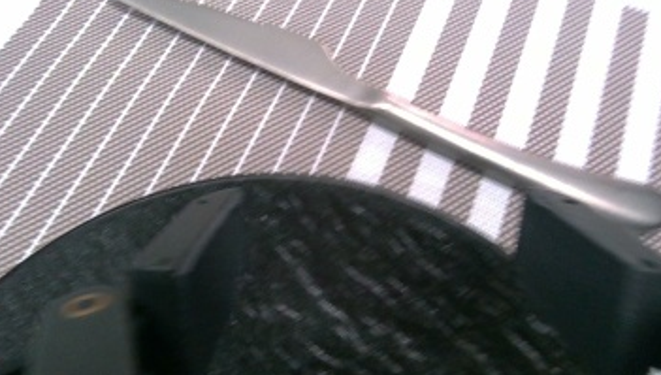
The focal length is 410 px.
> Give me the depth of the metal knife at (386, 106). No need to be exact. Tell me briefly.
The camera is 6 in from the metal knife at (386, 106).
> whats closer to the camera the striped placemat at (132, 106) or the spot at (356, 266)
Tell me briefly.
the spot at (356, 266)
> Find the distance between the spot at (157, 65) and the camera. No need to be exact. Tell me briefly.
Approximately 6 in.
